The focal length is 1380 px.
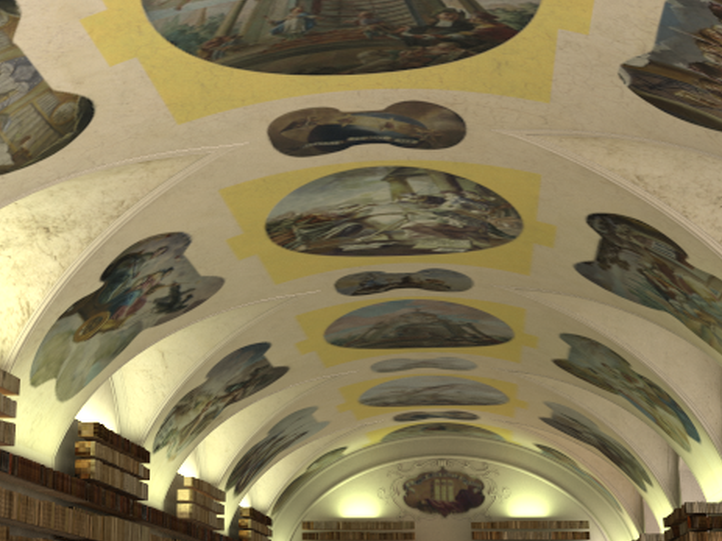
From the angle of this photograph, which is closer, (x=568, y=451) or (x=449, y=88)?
(x=449, y=88)

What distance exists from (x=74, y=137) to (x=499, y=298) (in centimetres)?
1178

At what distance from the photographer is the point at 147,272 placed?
20149mm

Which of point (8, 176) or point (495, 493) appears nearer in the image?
point (8, 176)

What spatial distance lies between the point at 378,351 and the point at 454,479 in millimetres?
13741

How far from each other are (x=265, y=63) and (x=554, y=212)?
239 inches

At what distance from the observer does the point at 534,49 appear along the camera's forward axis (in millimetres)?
14270

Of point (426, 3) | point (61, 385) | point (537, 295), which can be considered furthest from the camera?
point (537, 295)

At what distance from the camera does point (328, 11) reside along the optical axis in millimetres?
13793

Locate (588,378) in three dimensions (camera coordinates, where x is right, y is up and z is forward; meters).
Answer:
(4.64, -2.18, 29.35)

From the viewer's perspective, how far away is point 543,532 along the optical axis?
137 feet

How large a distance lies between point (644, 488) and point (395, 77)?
22.5 m

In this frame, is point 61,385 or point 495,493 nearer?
point 61,385

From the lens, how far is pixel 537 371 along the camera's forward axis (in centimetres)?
3107

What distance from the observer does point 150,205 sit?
58.9 ft

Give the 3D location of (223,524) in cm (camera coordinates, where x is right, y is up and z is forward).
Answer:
(-331, -608, 3348)

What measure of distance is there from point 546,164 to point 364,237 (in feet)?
16.0

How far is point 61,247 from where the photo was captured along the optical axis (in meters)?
18.2

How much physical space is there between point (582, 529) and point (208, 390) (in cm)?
1848

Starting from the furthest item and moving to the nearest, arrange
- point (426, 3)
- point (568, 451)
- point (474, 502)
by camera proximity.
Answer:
point (474, 502), point (568, 451), point (426, 3)

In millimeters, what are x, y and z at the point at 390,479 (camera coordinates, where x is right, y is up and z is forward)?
(861, -6403, 43460)

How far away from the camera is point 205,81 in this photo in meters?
15.0

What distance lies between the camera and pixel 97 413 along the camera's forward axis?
2491 centimetres
